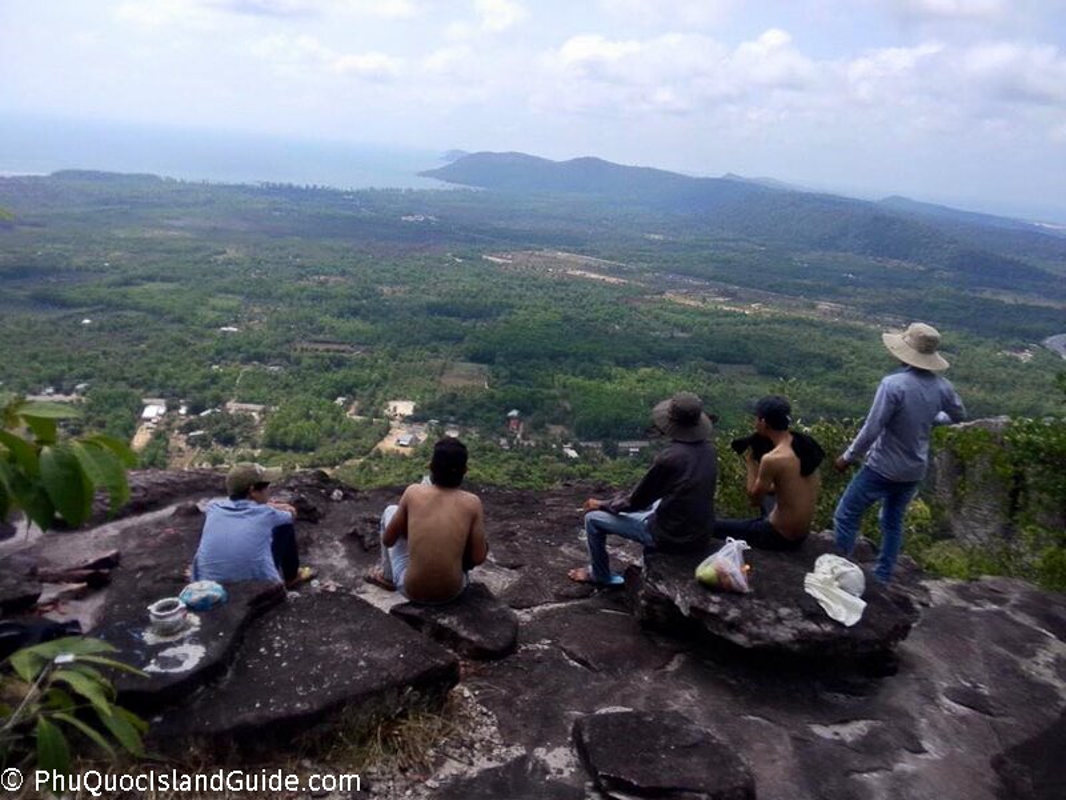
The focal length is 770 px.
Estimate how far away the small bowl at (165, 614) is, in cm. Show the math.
Opposite edges: (148, 615), (188, 615)
True size ≈ 19.2 cm
Size in the image = 188 − 148 = 40 px
Depth = focal length × true size / size in the image = 770 × 19.2 / 40 = 369.6 cm
